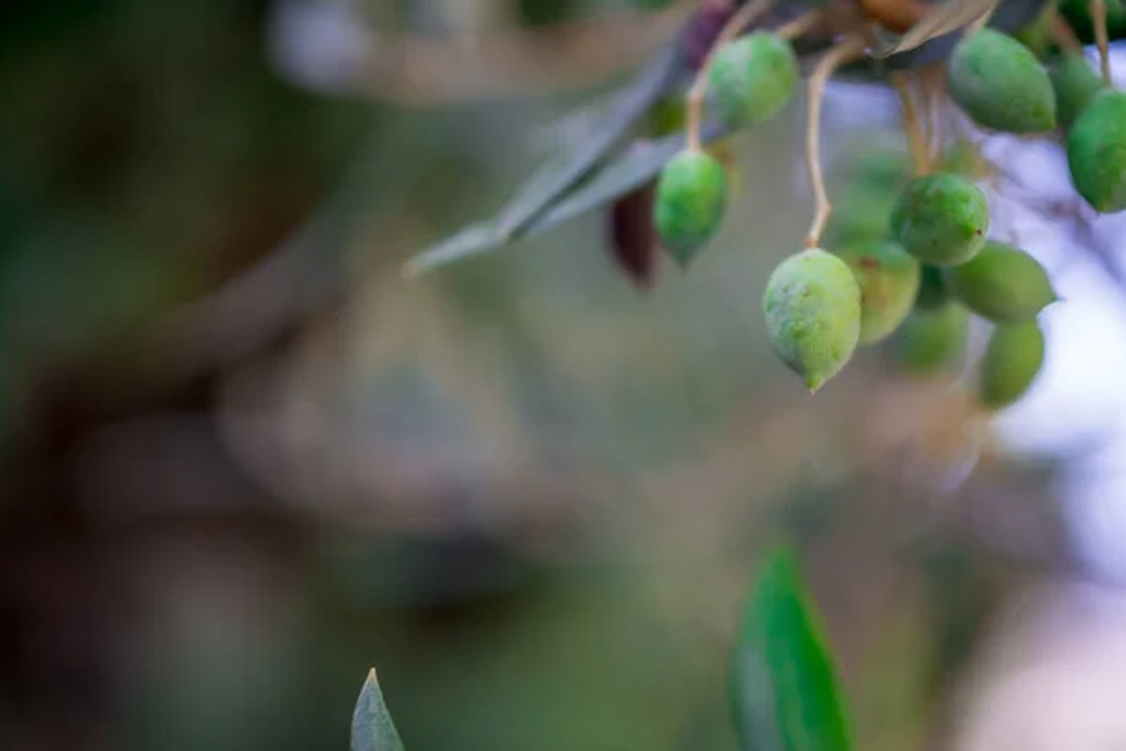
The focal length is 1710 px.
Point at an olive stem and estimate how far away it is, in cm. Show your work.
Pixel: (813, 128)
Edge pixels: (807, 246), (845, 38)
Size in pixels = √((845 − 807)² + (246 − 38)²) = 211 px
Physical size ≈ 3.0 cm
Distance = focal length × physical size ÷ size in pixels = 1710 × 3.0 ÷ 211 = 24.3 cm
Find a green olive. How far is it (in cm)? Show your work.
Pixel: (813, 314)
Edge pixels: (809, 250), (817, 389)
Size in pixels = √((817 − 809)² + (389 − 250)²) = 139 px
Physical size ≈ 1.8 cm
Distance = focal length × physical size ÷ size in pixels = 1710 × 1.8 ÷ 139 = 22.1 cm
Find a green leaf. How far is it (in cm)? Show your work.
Pixel: (593, 141)
Edge pixels: (500, 233), (682, 32)
Size in pixels = √((682 − 500)² + (233 − 32)²) = 271 px
Physical size ≈ 4.4 cm
Distance = focal length × physical size ÷ size in pixels = 1710 × 4.4 ÷ 271 = 27.8 cm
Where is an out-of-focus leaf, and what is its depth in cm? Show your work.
Pixel: (565, 209)
Edge pixels: (408, 273), (719, 130)
Size in pixels = √((719 − 408)² + (273 − 130)²) = 342 px
Physical size ≈ 5.4 cm
Distance = focal length × physical size ÷ size in pixels = 1710 × 5.4 ÷ 342 = 27.0 cm
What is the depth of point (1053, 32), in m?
0.250
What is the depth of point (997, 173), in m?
0.303
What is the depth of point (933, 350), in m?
0.303
